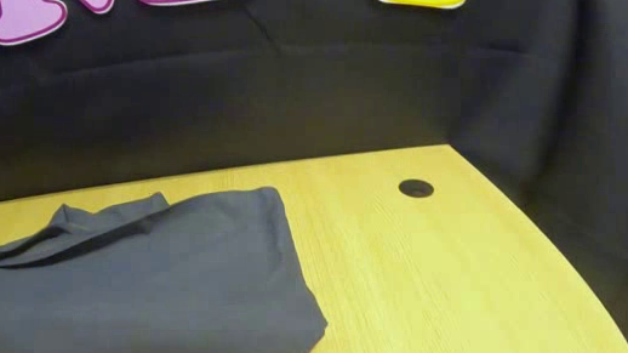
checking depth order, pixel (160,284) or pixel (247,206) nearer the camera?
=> Pixel (160,284)
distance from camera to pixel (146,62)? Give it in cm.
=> 46.8 cm
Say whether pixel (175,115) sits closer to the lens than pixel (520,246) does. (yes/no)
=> No
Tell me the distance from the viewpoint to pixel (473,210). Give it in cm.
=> 53.2 cm
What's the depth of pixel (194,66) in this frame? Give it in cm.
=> 49.4 cm
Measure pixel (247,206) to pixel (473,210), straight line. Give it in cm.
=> 32.3 cm
